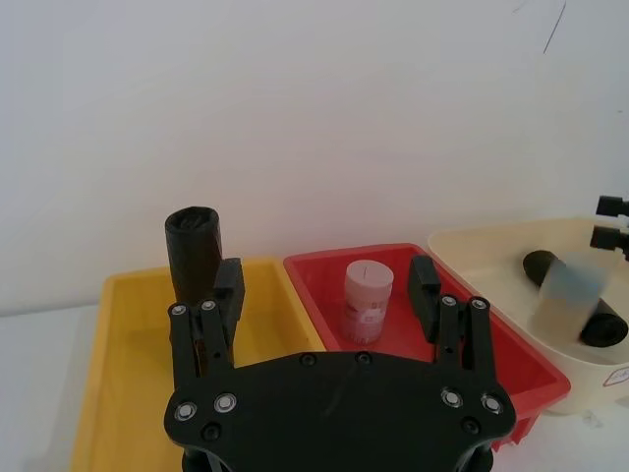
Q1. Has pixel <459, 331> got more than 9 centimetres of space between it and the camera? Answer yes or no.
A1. Yes

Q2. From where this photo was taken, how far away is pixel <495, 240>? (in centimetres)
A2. 63.5 centimetres

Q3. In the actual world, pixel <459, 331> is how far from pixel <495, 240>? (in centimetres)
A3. 55.1 centimetres

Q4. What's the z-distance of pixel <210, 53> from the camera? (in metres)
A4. 0.380 metres

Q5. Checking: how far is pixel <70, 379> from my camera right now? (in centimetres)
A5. 39.3 centimetres

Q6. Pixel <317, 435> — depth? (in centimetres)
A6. 10.0 centimetres

